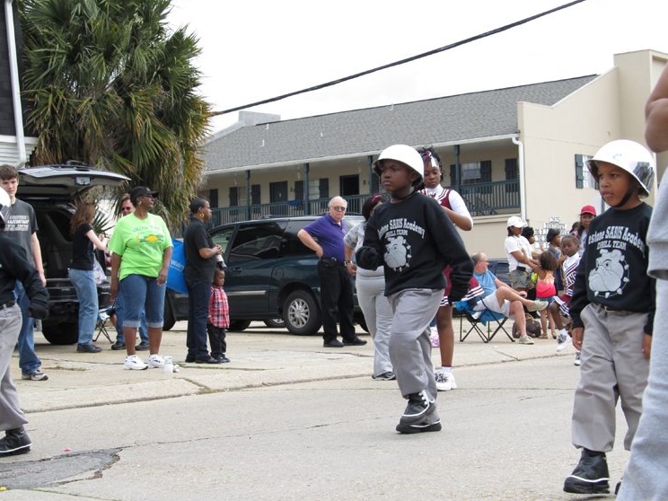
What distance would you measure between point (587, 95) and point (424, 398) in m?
28.5

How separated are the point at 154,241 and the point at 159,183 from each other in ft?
25.1

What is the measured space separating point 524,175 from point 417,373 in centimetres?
2444

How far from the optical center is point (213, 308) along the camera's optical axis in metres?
9.58

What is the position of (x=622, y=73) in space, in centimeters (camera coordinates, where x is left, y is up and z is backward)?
(-1135, 697, -3320)

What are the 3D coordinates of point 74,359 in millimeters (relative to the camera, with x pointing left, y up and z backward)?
(3117, -1309, -10064)

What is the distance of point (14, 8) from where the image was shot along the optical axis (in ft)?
48.7

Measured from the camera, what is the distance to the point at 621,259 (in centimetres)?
398

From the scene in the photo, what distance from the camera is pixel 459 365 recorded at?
33.0 ft

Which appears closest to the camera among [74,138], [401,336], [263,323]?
[401,336]

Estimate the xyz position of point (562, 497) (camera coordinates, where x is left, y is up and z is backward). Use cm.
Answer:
(-105, -113, -387)

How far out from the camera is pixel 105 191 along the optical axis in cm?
1562

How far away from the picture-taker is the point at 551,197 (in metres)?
30.2

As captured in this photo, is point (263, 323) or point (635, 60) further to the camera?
point (635, 60)

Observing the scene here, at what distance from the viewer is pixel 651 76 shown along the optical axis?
32714mm

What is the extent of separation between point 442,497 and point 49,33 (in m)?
13.5

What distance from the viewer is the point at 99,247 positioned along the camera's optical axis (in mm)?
10472

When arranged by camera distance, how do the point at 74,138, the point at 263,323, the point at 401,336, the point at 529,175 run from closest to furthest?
the point at 401,336 → the point at 74,138 → the point at 263,323 → the point at 529,175

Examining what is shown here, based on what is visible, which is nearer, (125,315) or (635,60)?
(125,315)

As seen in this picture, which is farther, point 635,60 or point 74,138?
point 635,60

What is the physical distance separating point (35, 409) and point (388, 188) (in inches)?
137

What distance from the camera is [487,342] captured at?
496 inches

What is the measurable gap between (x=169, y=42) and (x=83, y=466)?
42.1 ft
